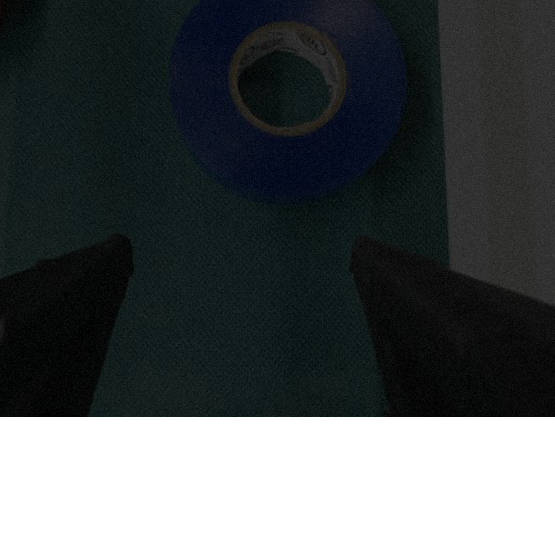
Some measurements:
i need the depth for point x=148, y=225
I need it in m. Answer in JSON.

{"estimate_m": 0.231}

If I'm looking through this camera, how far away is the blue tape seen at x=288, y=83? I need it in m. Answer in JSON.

{"estimate_m": 0.242}

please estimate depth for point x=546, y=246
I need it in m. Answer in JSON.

{"estimate_m": 0.235}

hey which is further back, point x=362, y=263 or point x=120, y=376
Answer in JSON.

{"estimate": "point x=120, y=376"}

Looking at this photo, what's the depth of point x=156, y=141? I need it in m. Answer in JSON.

{"estimate_m": 0.236}

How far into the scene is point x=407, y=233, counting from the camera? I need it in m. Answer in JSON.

{"estimate_m": 0.235}

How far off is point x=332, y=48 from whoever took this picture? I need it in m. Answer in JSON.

{"estimate_m": 0.225}

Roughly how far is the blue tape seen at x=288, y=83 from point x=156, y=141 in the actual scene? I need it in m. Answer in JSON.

{"estimate_m": 0.049}

